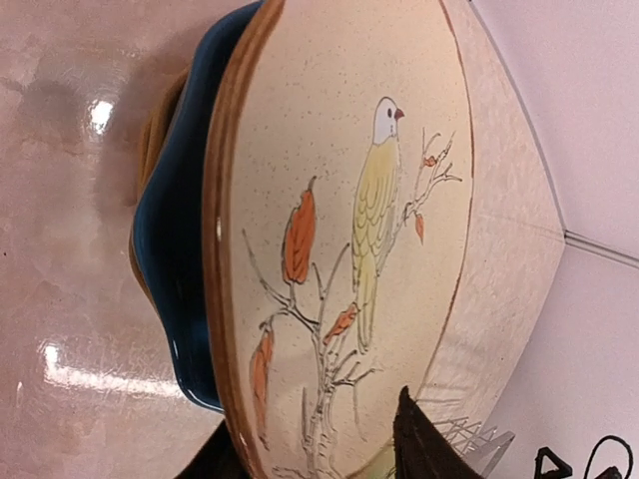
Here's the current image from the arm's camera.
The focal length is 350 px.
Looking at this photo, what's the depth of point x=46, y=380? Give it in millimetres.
roughly 125 mm
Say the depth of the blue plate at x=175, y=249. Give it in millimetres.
roughly 78 mm
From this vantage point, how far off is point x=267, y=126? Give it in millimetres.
roughly 62 mm
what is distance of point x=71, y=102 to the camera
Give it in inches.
roughly 4.2 in
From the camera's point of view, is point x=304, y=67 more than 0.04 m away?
yes
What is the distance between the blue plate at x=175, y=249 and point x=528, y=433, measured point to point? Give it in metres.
roughly 1.007 m
